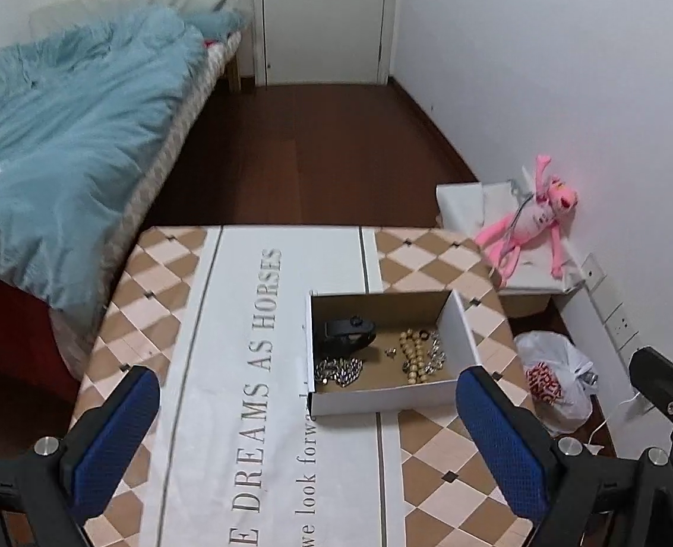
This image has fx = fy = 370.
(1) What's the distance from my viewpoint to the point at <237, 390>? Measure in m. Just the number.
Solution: 0.396
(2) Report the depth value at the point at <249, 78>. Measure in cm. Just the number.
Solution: 223.0
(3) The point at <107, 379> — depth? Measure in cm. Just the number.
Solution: 37.8
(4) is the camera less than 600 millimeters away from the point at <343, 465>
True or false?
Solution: true
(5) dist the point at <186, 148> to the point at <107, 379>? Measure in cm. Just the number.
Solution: 152.1
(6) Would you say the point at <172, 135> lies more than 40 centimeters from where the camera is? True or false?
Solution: true
